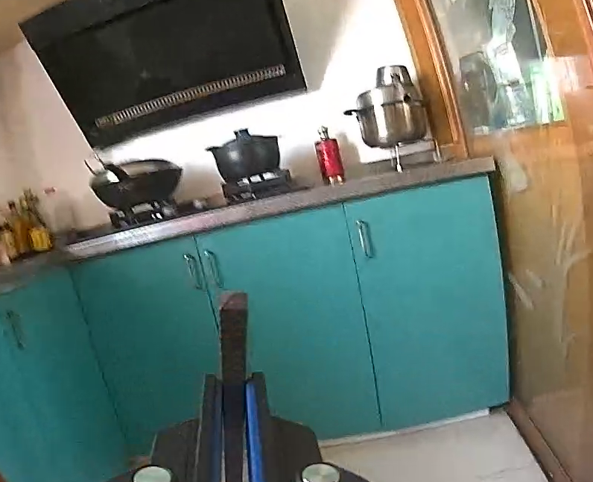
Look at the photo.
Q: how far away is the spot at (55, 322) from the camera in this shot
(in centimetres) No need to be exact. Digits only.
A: 114
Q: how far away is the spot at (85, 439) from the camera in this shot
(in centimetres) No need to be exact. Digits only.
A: 113
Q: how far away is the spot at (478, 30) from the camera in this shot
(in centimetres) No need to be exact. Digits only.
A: 107
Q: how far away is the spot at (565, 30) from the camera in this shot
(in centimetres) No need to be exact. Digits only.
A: 64
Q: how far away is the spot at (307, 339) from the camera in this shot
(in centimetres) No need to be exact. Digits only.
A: 128
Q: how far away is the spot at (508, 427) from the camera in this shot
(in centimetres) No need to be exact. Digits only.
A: 122
